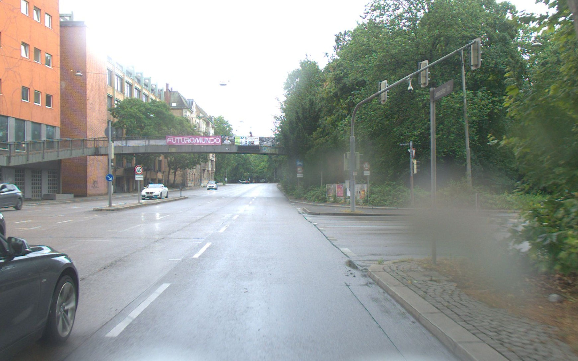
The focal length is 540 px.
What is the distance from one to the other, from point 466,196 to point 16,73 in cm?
4057

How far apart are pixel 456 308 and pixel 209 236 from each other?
10312 mm

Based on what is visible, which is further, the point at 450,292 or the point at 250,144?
the point at 250,144

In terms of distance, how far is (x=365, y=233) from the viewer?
17.4 meters

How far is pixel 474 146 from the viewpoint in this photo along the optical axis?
44.8m

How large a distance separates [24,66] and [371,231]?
44.3m

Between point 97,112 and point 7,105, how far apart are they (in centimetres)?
1808

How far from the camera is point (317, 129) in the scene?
157 feet

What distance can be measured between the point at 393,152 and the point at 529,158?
3410cm

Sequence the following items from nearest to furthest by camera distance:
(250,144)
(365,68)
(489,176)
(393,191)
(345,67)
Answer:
(393,191), (365,68), (489,176), (345,67), (250,144)

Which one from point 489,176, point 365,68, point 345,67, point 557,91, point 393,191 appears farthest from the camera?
point 345,67

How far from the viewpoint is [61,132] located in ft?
204

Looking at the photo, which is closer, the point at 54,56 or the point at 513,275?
the point at 513,275

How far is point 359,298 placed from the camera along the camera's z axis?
7331 millimetres

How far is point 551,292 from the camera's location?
7185 millimetres

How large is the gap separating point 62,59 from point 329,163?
3545cm

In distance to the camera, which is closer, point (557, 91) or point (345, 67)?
point (557, 91)

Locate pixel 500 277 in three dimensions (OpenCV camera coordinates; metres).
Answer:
(3.17, 1.38, 8.03)

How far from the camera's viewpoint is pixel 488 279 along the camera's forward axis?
8060 millimetres

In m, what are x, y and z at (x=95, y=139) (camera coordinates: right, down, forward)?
(-20.82, -4.22, 57.51)

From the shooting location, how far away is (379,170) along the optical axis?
149 feet

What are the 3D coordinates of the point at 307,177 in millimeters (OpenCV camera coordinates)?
(1636, -271, 48057)

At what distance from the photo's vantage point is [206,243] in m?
13.7
